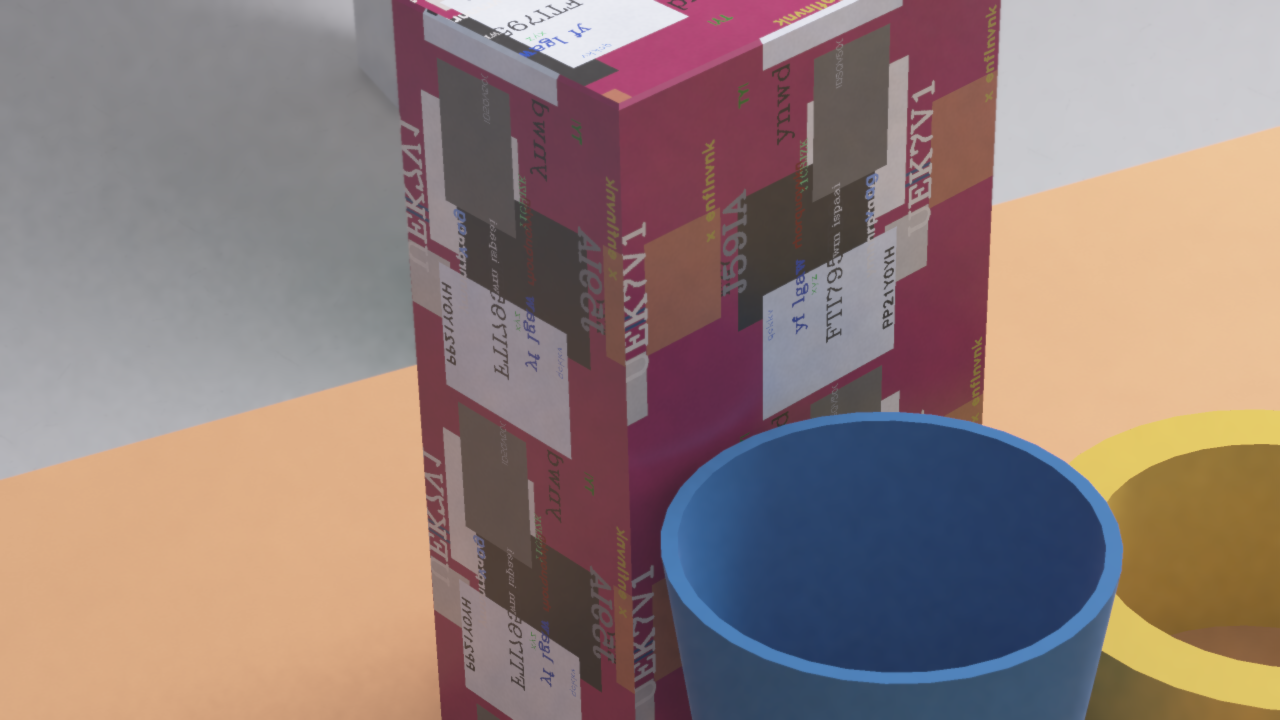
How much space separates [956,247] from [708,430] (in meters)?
0.069

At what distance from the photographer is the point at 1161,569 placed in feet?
2.255

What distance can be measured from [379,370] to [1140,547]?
1.398 m

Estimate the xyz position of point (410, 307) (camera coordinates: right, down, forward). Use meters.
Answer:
(-0.151, -0.035, 2.114)

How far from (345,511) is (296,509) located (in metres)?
0.012

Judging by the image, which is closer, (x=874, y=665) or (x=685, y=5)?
(x=685, y=5)

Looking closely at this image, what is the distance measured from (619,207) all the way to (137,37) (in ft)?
6.382

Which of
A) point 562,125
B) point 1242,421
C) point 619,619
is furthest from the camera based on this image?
point 1242,421

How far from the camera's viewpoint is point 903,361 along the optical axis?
63.2 cm

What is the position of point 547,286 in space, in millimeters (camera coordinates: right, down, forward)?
(-17, -13, 582)

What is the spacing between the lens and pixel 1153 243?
83.8 centimetres

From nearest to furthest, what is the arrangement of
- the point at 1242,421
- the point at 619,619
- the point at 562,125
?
the point at 562,125
the point at 619,619
the point at 1242,421

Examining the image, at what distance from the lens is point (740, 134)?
0.570 meters

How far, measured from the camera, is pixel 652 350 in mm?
577

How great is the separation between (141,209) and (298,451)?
4.899 ft

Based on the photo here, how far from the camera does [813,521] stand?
2.012ft

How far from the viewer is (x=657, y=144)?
1.823 ft

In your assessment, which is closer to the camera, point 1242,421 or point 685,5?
point 685,5

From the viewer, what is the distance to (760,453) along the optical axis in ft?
1.974

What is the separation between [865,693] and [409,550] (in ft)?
0.688

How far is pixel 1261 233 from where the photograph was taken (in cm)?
84.2

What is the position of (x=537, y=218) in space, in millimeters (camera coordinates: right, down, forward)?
(-18, -25, 576)
